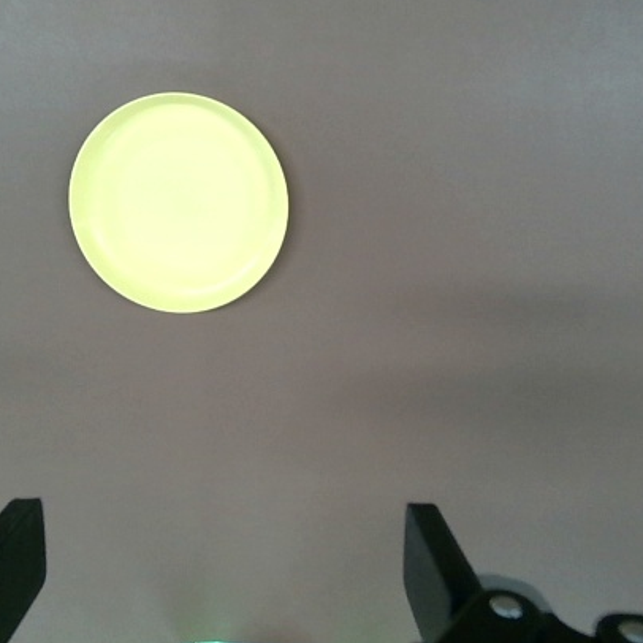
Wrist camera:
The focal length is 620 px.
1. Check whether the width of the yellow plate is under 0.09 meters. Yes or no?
No
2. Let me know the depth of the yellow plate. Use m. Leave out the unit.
0.527
